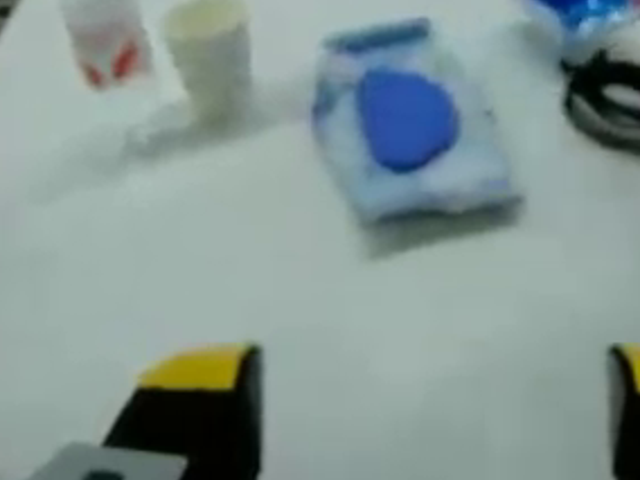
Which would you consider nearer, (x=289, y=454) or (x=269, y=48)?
(x=289, y=454)

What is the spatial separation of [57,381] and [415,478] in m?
0.203

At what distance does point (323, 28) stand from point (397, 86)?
13.8cm

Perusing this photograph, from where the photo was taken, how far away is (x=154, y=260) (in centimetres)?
29.1

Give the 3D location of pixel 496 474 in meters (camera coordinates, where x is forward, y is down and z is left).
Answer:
(0.196, 0.114, -0.075)

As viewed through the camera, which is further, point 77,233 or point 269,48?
point 269,48

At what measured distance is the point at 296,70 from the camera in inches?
15.70

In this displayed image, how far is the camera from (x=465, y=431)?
0.212 m

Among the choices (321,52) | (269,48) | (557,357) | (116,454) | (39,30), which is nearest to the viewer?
(116,454)

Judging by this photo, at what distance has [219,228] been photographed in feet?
0.991

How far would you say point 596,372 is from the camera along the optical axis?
21.5cm

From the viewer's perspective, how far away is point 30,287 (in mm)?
285

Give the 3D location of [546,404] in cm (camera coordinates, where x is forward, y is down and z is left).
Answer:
(21.1, 8.7, -10.7)

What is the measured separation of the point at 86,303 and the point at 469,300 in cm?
23.1

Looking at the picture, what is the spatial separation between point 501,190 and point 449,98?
0.338 ft

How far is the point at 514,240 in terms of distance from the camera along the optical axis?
10.76 inches

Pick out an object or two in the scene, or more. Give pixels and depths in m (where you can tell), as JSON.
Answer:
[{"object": "large white table", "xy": [440, 300], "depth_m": 0.256}, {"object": "coiled cable", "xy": [625, 102]}]

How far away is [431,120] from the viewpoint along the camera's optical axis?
0.328m
